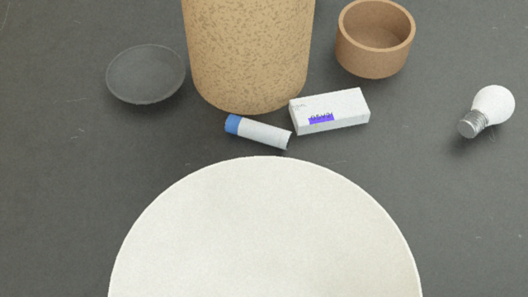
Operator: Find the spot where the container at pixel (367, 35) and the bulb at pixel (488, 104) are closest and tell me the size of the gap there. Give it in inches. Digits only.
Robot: 2.5
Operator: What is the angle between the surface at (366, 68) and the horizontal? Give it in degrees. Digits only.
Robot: 89
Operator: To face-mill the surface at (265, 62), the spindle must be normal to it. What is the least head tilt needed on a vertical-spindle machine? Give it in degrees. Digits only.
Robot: 90
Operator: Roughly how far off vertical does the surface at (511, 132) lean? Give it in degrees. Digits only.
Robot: 90
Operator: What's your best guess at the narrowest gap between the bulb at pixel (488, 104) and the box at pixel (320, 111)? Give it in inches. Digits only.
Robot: 2.6
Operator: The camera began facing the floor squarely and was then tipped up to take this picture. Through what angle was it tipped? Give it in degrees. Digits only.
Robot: 34
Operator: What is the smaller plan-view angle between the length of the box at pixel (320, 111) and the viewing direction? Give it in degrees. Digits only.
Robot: 76
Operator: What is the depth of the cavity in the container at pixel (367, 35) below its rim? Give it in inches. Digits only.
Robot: 1.1
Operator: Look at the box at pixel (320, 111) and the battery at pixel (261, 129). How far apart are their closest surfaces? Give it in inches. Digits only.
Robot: 0.2
